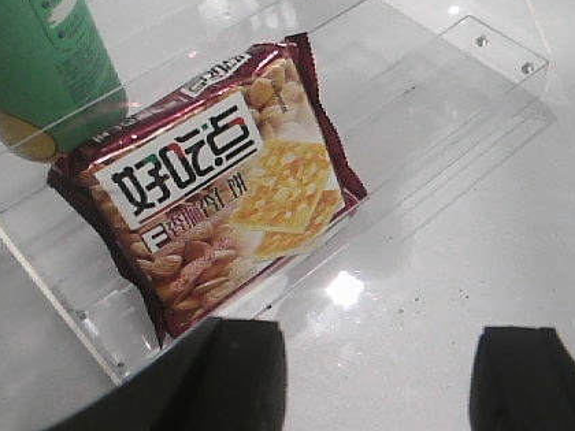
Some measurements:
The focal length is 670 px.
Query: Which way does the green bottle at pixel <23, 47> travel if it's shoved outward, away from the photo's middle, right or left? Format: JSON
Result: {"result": "left"}
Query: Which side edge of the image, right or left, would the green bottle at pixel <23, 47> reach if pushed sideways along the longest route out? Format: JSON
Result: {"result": "right"}
